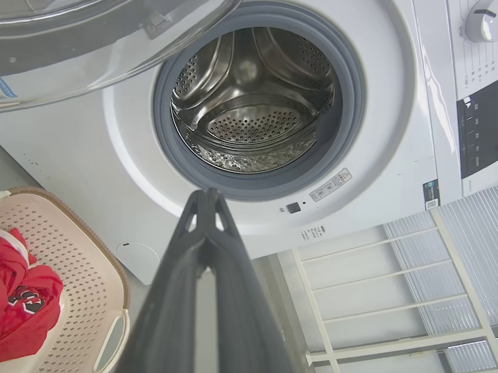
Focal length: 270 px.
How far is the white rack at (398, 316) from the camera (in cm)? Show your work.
Actual size ≈ 100.2 cm
Edge pixels: (322, 339), (477, 294)
Apparent size = √((477 - 322)² + (339 - 294)²) = 161 px
Distance = focal length × actual size / apparent size = 270 × 100.2 / 161 = 168.0 cm
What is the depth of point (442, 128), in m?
0.407
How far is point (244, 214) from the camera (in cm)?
56.7
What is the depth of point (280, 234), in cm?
56.4
